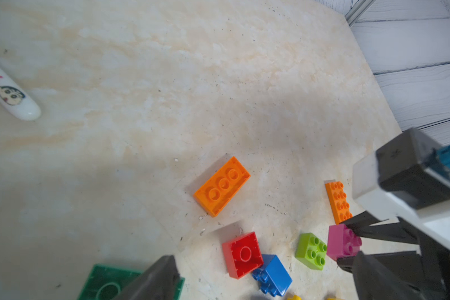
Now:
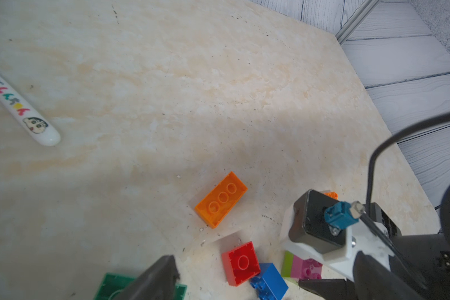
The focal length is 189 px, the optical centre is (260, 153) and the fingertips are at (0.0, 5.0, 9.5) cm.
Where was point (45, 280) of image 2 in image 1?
[27, 271]
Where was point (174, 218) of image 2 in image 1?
[171, 205]
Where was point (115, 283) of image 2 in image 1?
[105, 275]
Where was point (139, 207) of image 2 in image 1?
[133, 192]
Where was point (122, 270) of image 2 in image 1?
[113, 260]
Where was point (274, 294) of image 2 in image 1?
[278, 286]
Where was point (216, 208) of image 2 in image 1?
[217, 195]
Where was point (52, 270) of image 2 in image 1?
[34, 260]
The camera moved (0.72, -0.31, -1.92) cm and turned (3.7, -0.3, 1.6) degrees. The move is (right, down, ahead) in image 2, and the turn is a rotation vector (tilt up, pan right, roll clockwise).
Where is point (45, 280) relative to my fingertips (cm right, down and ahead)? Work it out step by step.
Same point in image 1: (27, 271)
Lens distortion: small
Without the rotation = (27, 271) rotated by (-3.7, 0.3, -1.6) degrees = (23, 295)
Disparity in x = 23 - 45 = -22 px
Pixels from centre = 23 - 260 = -237 px
Depth = (focal length · move right - pixels from centre · move ahead) / disparity = (189 · 0.72 - (-237) · (-1.92)) / (-22) = (136.08 - 455.04) / (-22) = -318.96 / (-22) = 14.5 cm
Right of the camera ≈ -16.6 cm
Down from the camera ≈ 9.1 cm
Offset = (right, down, depth) - fingertips = (-16.6, 9.1, 14.5) - (0.0, 5.0, 9.5) = (-16.6, 4.1, 5.0) cm
Between the fingers? no
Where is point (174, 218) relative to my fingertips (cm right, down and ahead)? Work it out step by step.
Same point in image 1: (171, 205)
Lens distortion: small
Without the rotation = (171, 205) rotated by (-3.7, 0.3, -1.6) degrees = (172, 221)
Disparity in y = 221 - 218 = 3 px, too small to triangulate
Estimated depth ≈ 20.3 cm
Right of the camera ≈ -9.3 cm
Down from the camera ≈ 6.5 cm
Offset = (right, down, depth) - fingertips = (-9.3, 6.5, 20.3) - (0.0, 5.0, 9.5) = (-9.3, 1.5, 10.8) cm
Between the fingers? no
